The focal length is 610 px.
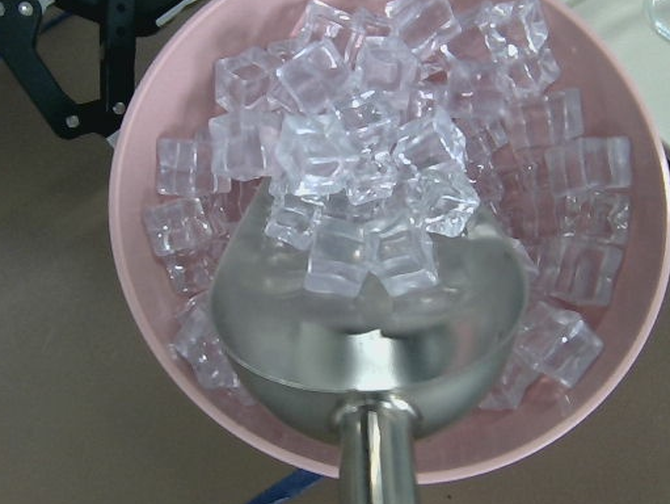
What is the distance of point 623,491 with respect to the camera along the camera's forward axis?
0.25 m

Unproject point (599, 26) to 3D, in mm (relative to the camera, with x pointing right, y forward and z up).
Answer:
(157, 363, 133)

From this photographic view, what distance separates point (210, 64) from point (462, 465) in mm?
181

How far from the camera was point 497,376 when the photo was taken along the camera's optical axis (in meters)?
0.17

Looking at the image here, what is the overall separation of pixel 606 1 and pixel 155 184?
297mm

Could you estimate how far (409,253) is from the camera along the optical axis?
18.6 centimetres

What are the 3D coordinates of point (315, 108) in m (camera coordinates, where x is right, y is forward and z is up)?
(-0.008, 0.232, 0.055)

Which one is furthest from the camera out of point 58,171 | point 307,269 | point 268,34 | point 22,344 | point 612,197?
point 58,171

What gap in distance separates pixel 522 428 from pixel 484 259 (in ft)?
0.22

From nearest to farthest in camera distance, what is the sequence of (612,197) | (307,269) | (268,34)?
(307,269) → (612,197) → (268,34)

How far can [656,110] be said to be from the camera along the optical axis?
12.97 inches

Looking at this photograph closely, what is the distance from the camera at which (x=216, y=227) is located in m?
0.24

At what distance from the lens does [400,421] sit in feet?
0.47

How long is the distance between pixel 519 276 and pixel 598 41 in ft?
0.37

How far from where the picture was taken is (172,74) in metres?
0.24

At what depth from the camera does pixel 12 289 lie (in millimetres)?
362

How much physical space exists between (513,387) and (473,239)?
0.204 ft

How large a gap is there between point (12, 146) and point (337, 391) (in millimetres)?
367

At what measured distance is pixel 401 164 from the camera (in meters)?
0.22

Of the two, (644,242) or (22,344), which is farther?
(22,344)

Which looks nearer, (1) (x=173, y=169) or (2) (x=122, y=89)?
(1) (x=173, y=169)

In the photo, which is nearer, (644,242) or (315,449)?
(315,449)

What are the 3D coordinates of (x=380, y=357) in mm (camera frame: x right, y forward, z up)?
(12, 156, -27)
